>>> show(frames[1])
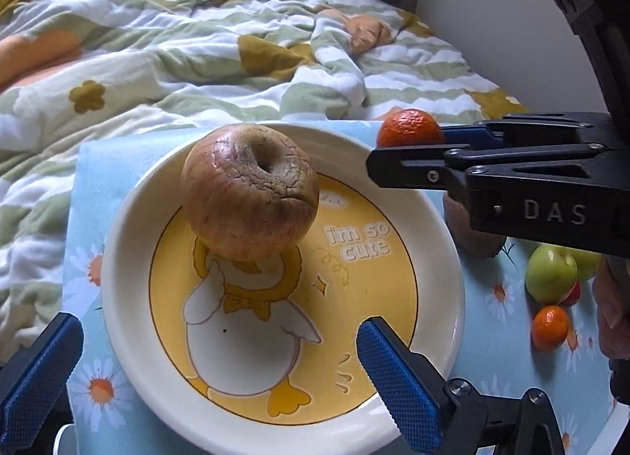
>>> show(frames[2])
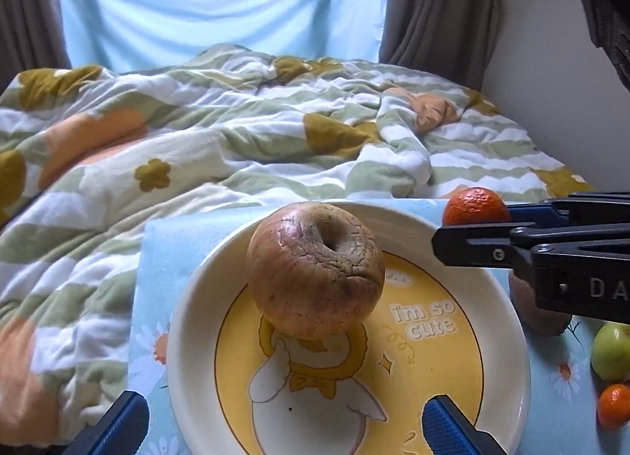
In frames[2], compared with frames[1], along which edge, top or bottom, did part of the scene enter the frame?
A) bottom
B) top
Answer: B
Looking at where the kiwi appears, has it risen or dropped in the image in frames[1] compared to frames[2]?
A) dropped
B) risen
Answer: B
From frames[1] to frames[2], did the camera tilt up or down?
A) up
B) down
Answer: A
